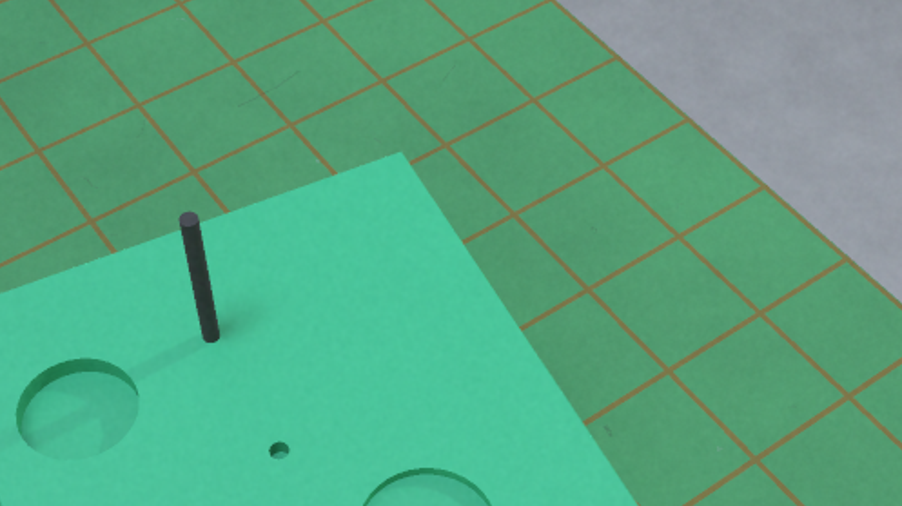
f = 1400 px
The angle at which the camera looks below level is 50 degrees.
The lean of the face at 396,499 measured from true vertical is 90 degrees.
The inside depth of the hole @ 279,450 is 5mm.
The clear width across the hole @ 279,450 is 5mm.
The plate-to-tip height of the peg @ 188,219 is 47mm.
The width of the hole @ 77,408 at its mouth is 31mm.
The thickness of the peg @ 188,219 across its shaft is 5mm.
